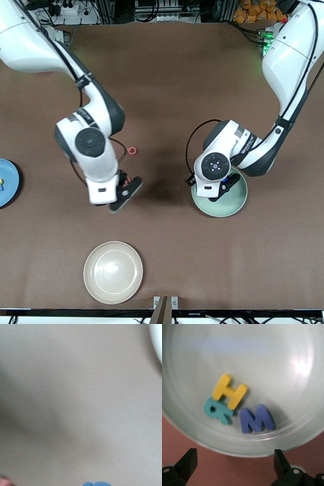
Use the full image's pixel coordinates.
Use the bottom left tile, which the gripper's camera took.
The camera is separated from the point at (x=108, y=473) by 10.2 inches.
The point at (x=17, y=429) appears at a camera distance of 10.4 inches.
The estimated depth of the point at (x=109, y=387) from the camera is 10.2 inches.
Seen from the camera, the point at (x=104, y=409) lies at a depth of 10.2 inches.
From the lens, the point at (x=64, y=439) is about 10.3 inches away.
